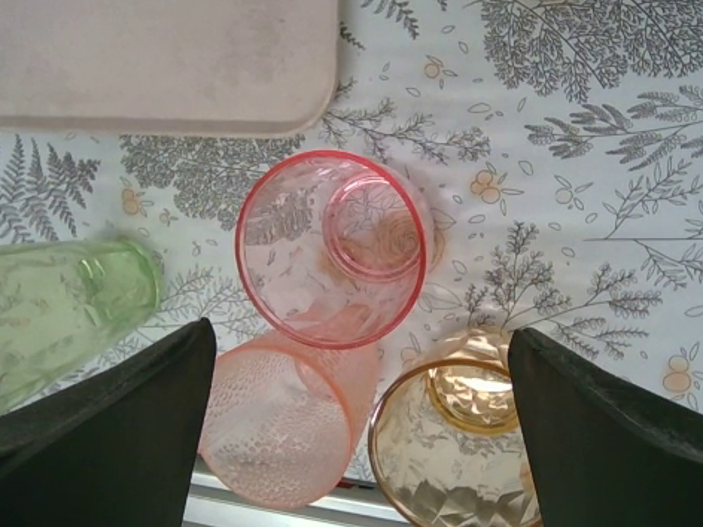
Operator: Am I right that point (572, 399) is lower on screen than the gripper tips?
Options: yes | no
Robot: yes
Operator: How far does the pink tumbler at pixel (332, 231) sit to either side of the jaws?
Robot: 19 mm to the left
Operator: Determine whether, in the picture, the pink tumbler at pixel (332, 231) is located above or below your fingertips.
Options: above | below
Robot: above
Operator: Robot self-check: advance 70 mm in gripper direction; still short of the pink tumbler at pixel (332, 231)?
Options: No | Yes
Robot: Yes
